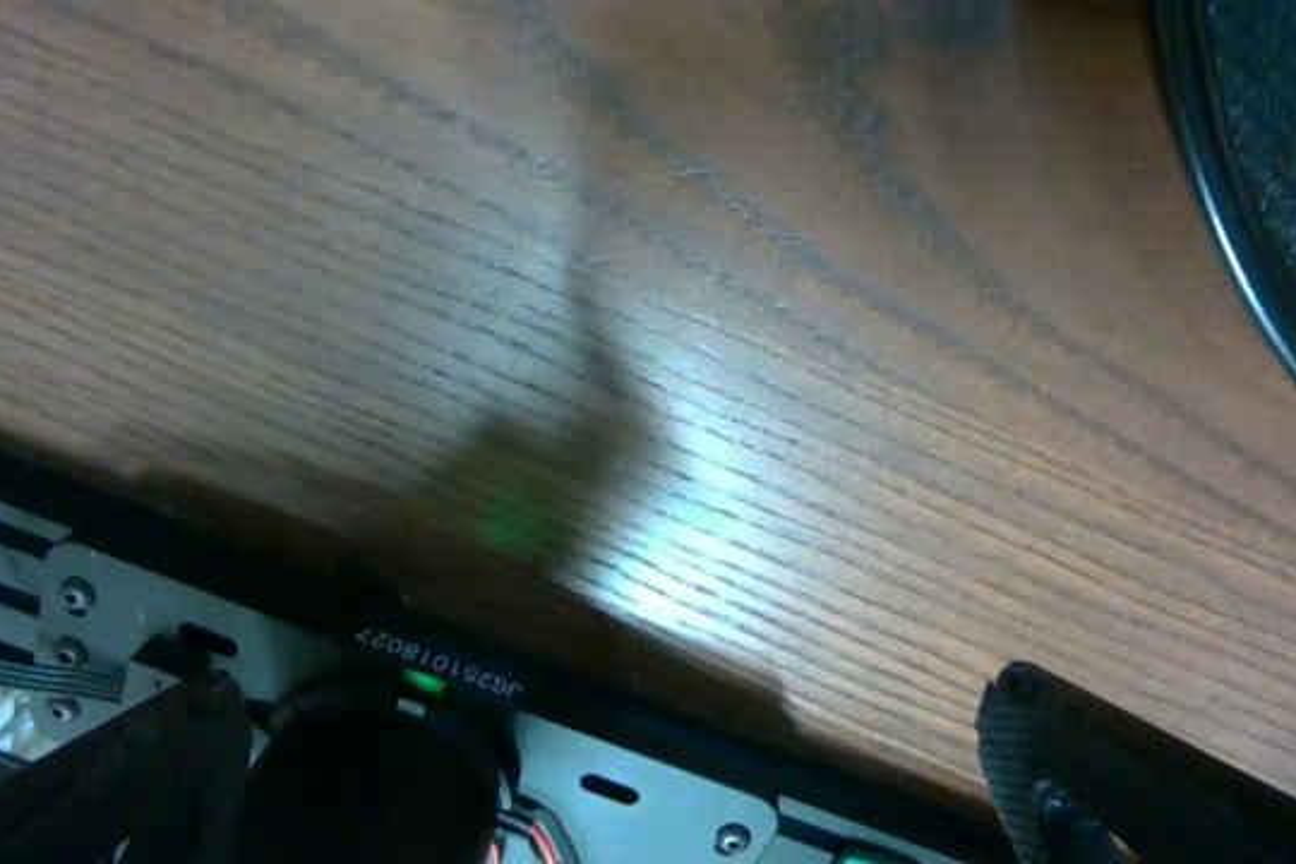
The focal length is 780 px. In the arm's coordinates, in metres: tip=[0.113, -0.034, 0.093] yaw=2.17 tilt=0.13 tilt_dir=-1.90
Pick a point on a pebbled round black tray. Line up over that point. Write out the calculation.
Pebbled round black tray: at (1268, 61)
Where the gripper would land: (646, 421)
Error right in the image ≈ 0.122 m
Error up in the image ≈ 0.083 m
Image right, in the arm's axes = (cos(yaw), sin(yaw)) = (cos(2.17), sin(2.17)) = (-0.564, 0.826)
Image up, in the arm's axes = (-sin(yaw), cos(yaw)) = (-0.826, -0.564)
Move = error right × image right + error up × image up = 0.122 × (-0.564, 0.826) + 0.083 × (-0.826, -0.564) = (-0.137, 0.054) m
Target = tip + move = (0.113, -0.034) + (-0.137, 0.054) = (-0.024, 0.020) m
Distance to move = √((-0.137)² + 0.054²) = 0.147 m
Lined up before the move (within 0.02 m)? 0.147 ≥ 0.02, so no
